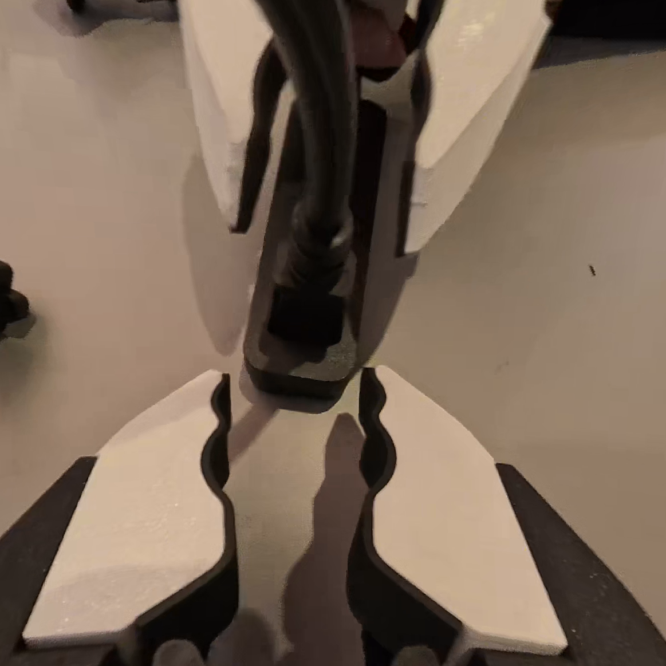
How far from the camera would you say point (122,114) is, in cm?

Point (122,114) sits about 21.8 cm away.

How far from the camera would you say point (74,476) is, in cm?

Point (74,476) sits about 8.1 cm away.

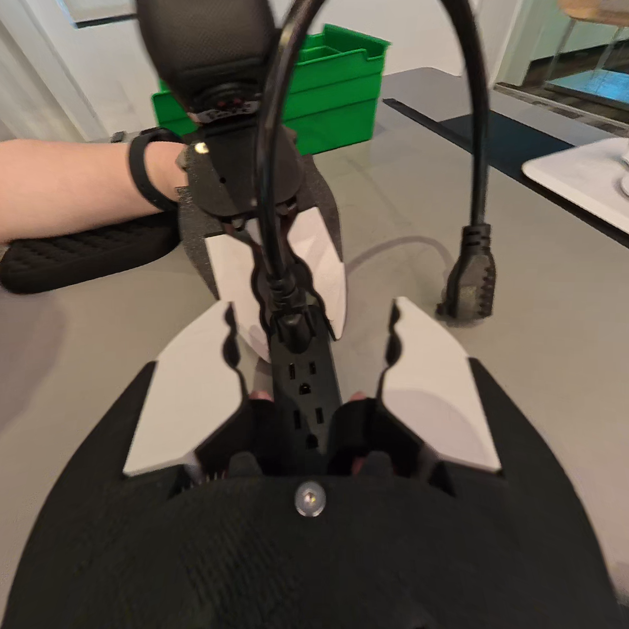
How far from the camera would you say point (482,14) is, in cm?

Point (482,14) sits about 231.9 cm away.

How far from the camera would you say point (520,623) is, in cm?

Point (520,623) sits about 3.7 cm away.

